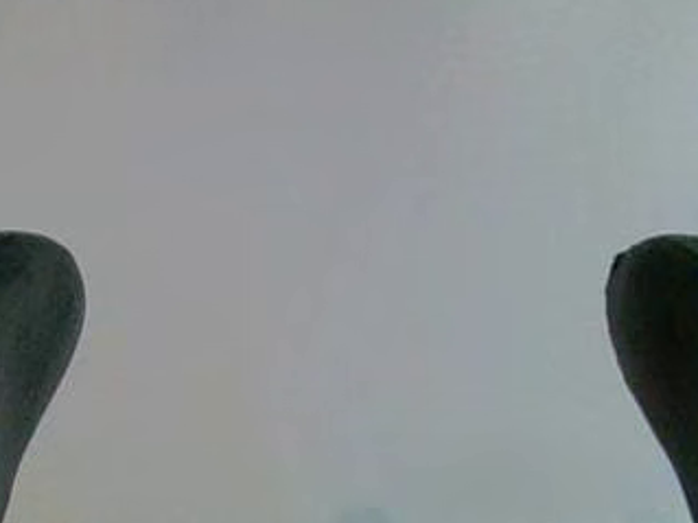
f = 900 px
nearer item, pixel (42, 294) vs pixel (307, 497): pixel (42, 294)
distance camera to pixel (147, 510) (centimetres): 20
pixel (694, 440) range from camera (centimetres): 9
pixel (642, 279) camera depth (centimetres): 10
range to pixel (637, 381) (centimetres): 10
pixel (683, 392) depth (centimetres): 9
